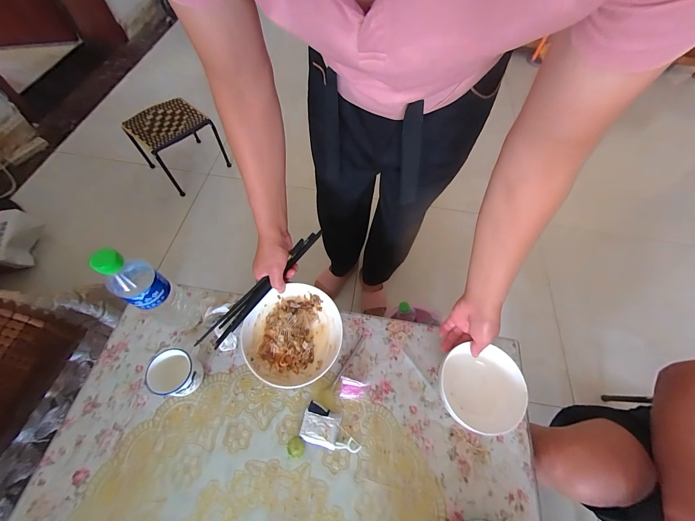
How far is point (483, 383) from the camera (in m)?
0.48
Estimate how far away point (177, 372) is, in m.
0.47
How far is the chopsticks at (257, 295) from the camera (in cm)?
53.0
